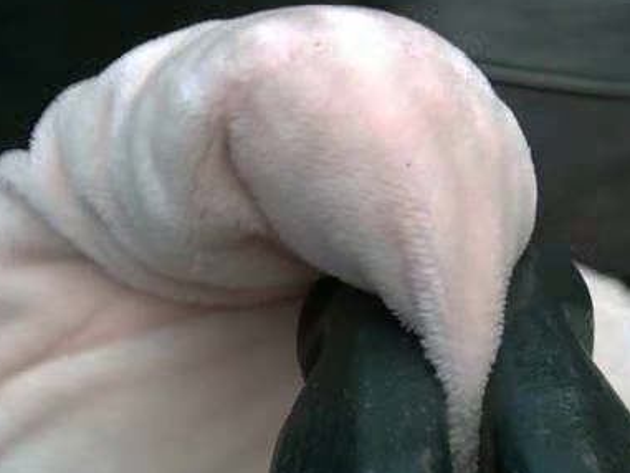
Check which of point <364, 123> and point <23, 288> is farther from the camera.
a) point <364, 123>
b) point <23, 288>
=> b) point <23, 288>
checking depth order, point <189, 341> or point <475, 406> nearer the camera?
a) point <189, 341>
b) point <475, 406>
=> b) point <475, 406>
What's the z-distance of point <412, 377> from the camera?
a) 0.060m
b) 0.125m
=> a) 0.060m
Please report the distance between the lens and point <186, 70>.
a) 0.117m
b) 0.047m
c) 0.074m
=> c) 0.074m
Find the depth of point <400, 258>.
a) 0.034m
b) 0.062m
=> b) 0.062m
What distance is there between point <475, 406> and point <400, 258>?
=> 0.015m
